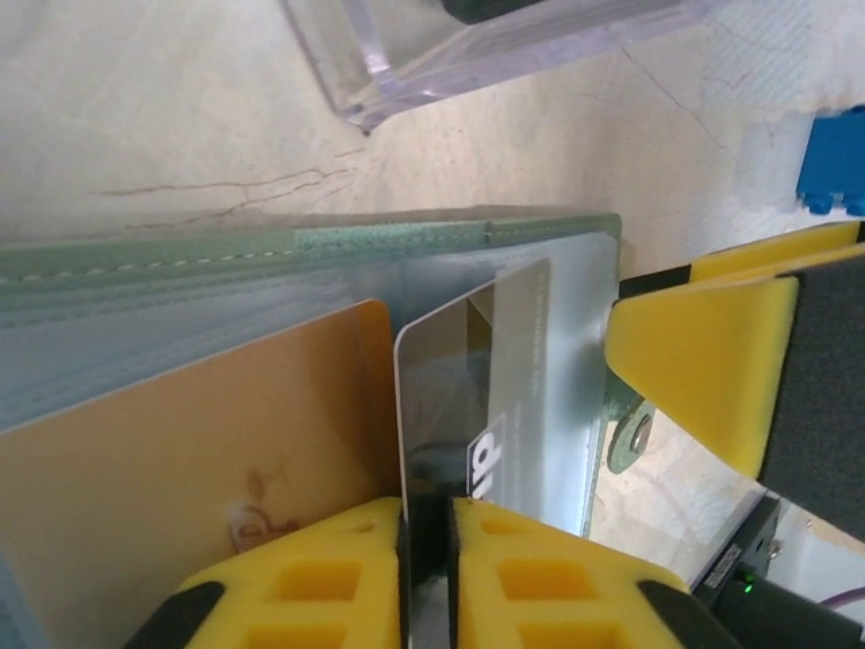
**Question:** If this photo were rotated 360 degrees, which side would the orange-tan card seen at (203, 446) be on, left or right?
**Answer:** Left.

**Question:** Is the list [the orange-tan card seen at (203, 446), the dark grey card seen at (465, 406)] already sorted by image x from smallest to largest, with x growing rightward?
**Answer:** Yes.

